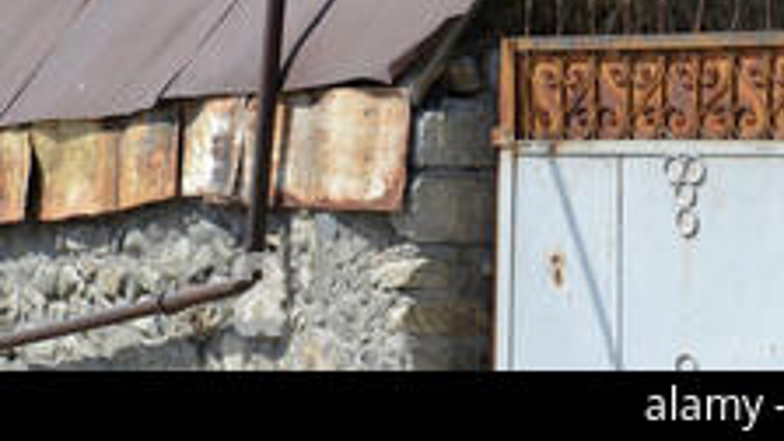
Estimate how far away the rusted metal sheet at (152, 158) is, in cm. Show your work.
Edges: (150, 112), (149, 204)
Physical size ≈ 27.5 cm
Size in pixels = √((150 - 149)² + (204 - 112)²) = 92 px
Focal length ≈ 4320 px
Depth = focal length × physical size / size in pixels = 4320 × 27.5 / 92 = 1291.3 cm
